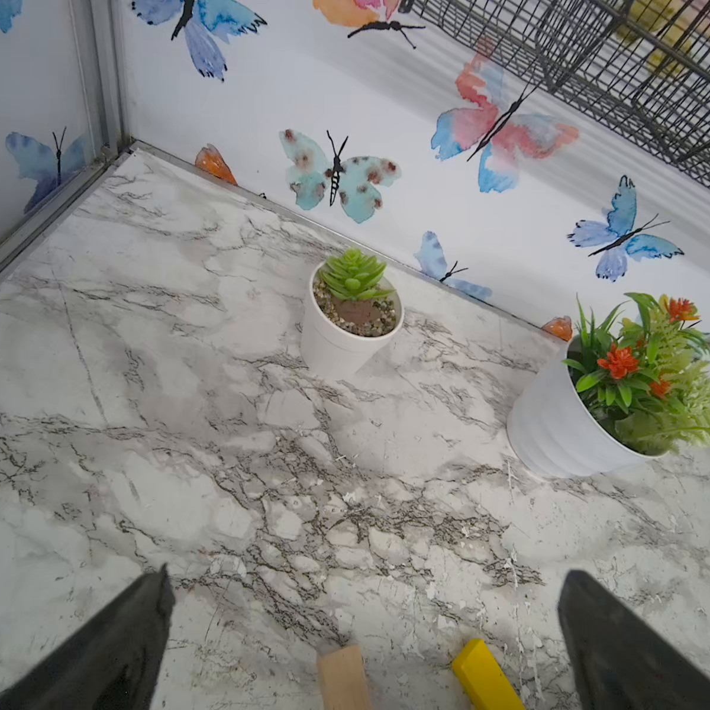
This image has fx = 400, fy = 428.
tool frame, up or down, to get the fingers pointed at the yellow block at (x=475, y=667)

down

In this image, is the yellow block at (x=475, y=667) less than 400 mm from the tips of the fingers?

yes

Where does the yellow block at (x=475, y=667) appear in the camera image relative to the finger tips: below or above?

below

